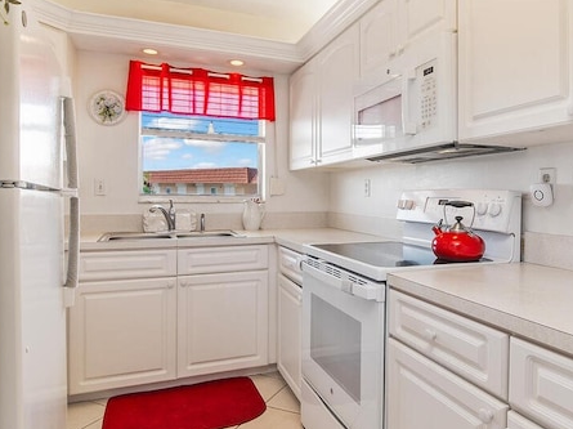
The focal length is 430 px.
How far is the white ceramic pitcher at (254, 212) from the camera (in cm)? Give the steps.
Endpoints: (253, 198), (253, 231)
Physical span ~ 24.6 cm
Span in the image = 231 - 198 = 33 px
Distance from the camera = focal length * physical span / span in the image = 430 * 24.6 / 33 = 320.5 cm
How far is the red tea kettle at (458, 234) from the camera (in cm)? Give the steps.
Endpoints: (458, 200), (458, 262)
Physical span ~ 24.3 cm
Span in the image = 262 - 200 = 62 px
Distance from the camera = focal length * physical span / span in the image = 430 * 24.3 / 62 = 168.5 cm
